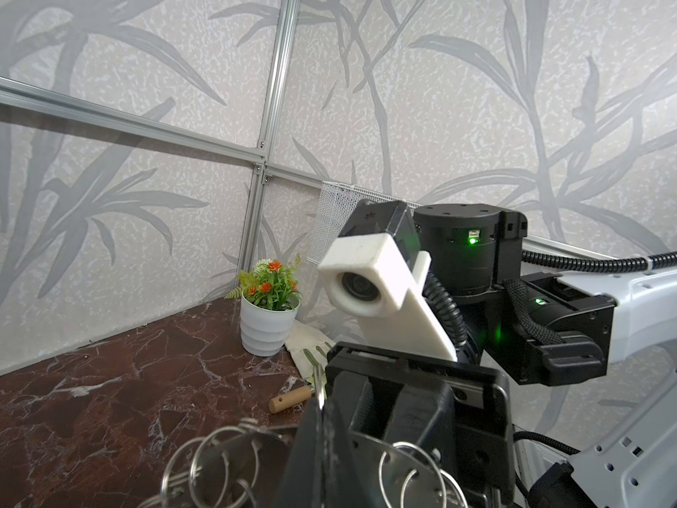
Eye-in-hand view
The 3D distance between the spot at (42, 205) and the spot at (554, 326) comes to 0.666m.
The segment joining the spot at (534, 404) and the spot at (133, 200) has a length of 0.913m.
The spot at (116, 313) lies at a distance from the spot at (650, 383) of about 1.036m.
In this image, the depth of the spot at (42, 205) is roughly 0.423m.
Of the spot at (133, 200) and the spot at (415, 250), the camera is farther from the spot at (133, 200).
